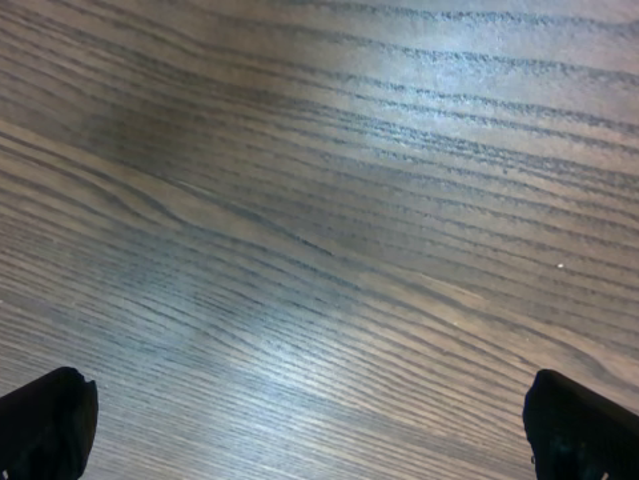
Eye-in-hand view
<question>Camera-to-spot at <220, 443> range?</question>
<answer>about 209 mm</answer>
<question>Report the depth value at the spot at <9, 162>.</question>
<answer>about 157 mm</answer>
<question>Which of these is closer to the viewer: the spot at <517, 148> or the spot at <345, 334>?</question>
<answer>the spot at <517, 148></answer>
